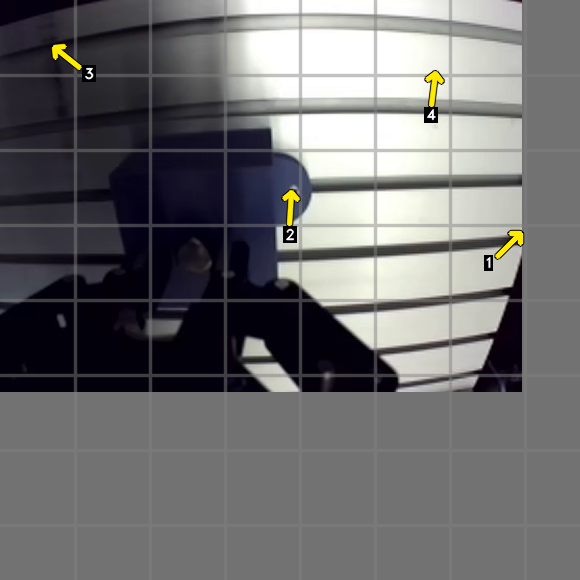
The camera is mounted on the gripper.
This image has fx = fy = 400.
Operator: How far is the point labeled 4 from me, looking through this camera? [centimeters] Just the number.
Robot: 21.8
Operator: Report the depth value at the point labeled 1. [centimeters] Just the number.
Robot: 25.9
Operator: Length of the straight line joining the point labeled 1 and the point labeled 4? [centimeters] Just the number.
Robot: 14.5
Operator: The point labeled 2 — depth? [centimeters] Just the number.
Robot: 23.6
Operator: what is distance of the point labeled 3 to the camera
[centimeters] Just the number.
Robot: 21.7
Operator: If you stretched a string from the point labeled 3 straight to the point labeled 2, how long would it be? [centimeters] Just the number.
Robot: 17.7
